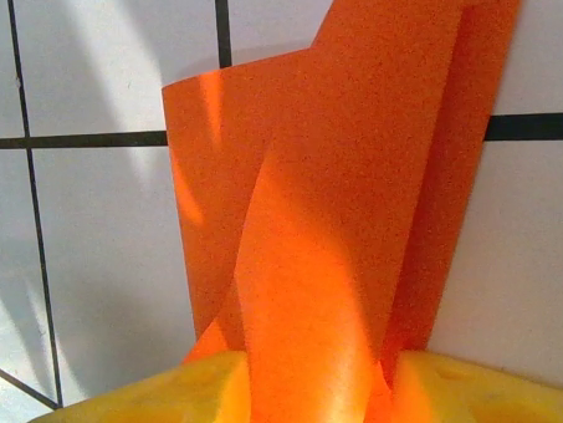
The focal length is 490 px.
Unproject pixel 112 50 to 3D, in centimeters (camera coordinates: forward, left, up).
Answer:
(13.4, 4.6, 4.4)

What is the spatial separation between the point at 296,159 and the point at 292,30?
1.11 inches

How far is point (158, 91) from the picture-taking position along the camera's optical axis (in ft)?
0.408

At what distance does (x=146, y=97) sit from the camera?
0.128 meters

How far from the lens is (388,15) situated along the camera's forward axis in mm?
77

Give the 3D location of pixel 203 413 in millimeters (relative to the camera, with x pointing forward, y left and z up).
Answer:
(70, 11, -28)

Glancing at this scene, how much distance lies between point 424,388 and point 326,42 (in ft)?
0.189

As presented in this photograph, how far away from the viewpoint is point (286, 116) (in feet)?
0.285

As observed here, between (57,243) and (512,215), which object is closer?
(512,215)

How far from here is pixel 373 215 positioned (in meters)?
0.081

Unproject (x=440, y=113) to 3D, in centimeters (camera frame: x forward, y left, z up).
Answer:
(7.5, -2.5, 1.5)

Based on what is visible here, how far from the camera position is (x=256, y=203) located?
3.59 inches

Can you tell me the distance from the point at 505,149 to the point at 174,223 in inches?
3.33

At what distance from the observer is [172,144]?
12.2 cm

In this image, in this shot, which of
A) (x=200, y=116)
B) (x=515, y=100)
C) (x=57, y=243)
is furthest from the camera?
(x=57, y=243)

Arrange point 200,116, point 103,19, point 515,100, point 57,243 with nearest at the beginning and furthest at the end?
point 515,100, point 200,116, point 103,19, point 57,243

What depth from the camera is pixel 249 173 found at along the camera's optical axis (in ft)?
0.343

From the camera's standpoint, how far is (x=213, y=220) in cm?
11.2

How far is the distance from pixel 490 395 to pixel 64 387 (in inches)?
6.50

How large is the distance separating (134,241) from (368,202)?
0.084m

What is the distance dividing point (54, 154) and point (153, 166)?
0.053 m

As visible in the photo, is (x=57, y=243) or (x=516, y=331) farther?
(x=57, y=243)
